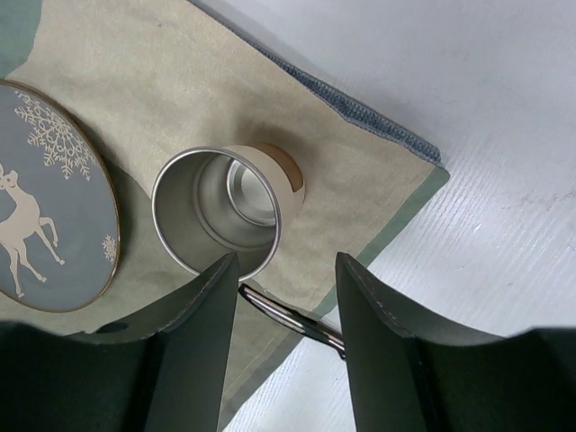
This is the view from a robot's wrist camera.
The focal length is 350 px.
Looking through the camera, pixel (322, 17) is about twenty-two centimetres away.
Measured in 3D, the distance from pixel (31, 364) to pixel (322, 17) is twenty-four centimetres.
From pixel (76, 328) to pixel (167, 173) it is twenty-seven centimetres.
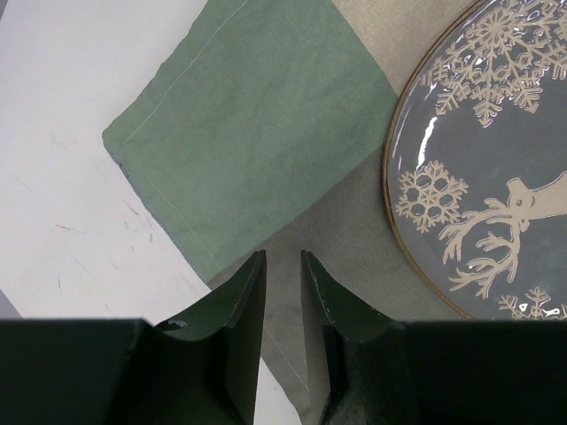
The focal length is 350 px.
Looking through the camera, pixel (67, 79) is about thirty-two centimetres away.
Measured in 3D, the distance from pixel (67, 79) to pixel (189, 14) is fourteen centimetres.
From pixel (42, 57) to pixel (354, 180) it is thirty-one centimetres.
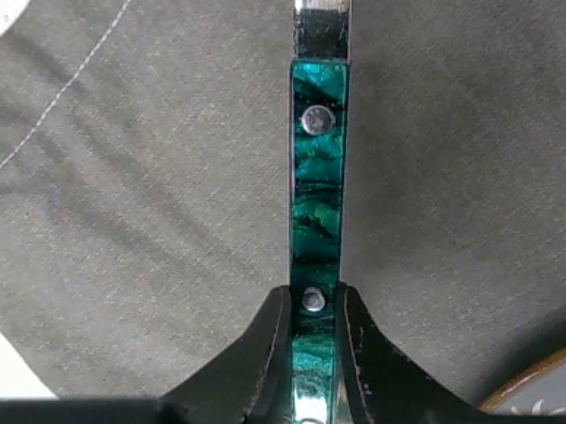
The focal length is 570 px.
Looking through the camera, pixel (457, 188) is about fourteen centimetres away.
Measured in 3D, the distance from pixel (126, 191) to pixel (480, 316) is eleven centimetres.
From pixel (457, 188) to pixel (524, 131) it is two centimetres.
